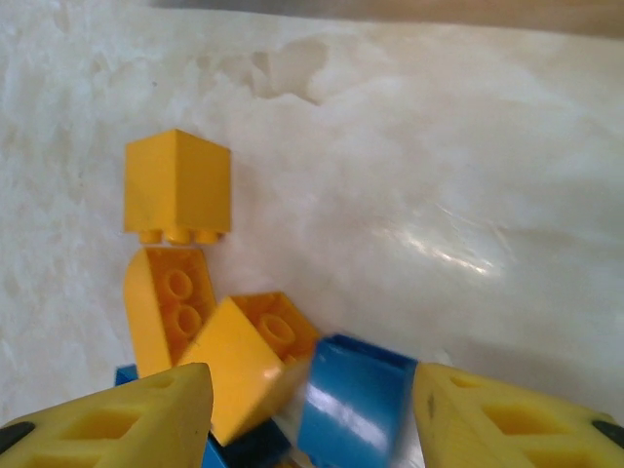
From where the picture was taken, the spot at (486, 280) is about 11.7 cm away.
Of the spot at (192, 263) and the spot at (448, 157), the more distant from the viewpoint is the spot at (192, 263).
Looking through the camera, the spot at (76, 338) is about 22.6 cm away.
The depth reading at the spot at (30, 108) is 27.6 cm.
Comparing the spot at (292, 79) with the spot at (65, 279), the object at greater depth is the spot at (65, 279).
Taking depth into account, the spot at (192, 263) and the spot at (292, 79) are 9.0 cm apart.
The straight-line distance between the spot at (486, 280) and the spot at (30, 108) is 32.2 cm.
